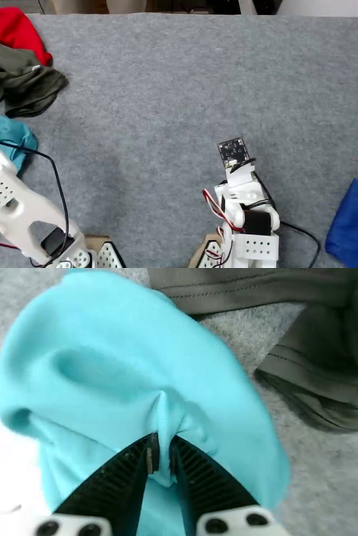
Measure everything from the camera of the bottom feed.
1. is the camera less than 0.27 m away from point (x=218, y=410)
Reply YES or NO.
YES
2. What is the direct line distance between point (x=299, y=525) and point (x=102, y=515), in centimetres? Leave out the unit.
15.8
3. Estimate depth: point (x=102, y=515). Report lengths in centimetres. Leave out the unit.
8.0
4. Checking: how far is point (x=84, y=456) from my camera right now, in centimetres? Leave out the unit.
14.9
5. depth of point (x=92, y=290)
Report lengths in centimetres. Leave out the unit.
12.7
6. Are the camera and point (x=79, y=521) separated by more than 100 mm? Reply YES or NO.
NO
